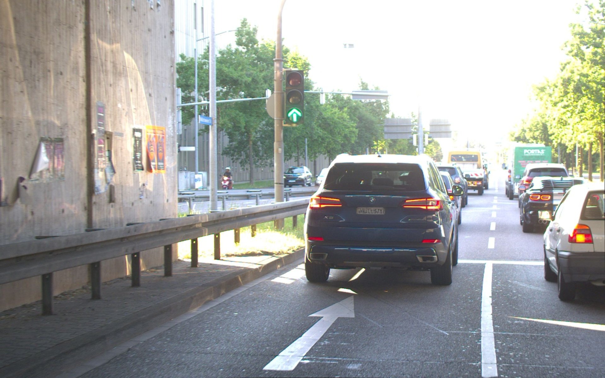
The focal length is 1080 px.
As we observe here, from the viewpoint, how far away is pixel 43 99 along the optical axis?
11.1m

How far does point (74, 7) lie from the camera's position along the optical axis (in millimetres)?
11997

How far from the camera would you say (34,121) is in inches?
429

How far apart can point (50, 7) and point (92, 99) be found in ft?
5.20

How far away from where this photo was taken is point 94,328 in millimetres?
9562

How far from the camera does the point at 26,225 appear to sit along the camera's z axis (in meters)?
10.7

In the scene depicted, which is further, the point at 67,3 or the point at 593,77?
the point at 593,77

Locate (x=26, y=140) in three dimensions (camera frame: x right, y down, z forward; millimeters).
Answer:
(-2711, -437, 10675)

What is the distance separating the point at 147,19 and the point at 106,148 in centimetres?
247

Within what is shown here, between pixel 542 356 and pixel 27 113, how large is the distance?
5.45m

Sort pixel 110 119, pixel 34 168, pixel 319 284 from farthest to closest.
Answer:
pixel 319 284 → pixel 110 119 → pixel 34 168

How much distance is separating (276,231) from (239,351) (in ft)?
42.2

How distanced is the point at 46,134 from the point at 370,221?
4.27 metres

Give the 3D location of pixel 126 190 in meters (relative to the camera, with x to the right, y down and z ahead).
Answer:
(-2.22, 0.07, 13.79)

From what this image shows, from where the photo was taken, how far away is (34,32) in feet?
36.0

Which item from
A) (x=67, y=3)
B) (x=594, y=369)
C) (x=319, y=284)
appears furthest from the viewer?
(x=319, y=284)

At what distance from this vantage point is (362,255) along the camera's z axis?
43.8 ft

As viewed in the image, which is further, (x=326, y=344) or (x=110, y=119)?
(x=110, y=119)

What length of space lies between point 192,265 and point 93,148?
370 cm

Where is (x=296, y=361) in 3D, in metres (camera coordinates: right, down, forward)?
(-0.03, 1.42, 8.74)

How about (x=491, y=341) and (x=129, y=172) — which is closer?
(x=491, y=341)

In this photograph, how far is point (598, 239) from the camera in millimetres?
11963

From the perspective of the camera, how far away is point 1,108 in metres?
10.1
